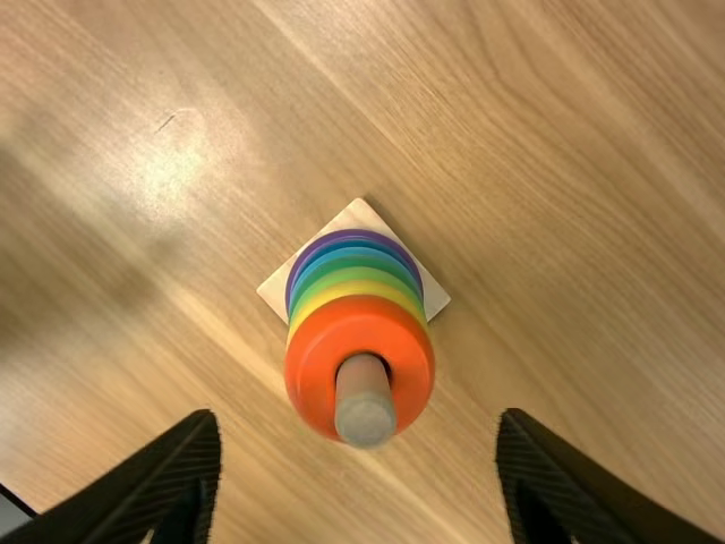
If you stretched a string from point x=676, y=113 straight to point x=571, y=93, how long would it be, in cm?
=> 6.9 centimetres
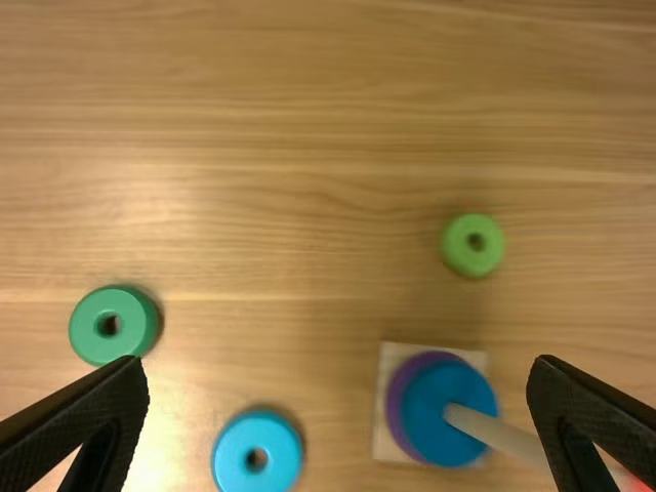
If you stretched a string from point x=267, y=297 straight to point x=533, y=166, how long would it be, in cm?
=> 27.4 centimetres
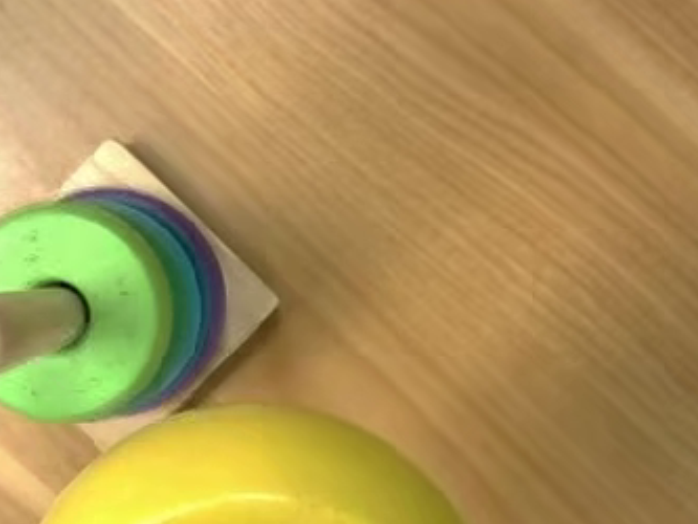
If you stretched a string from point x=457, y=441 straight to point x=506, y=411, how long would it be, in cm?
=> 2.2 centimetres
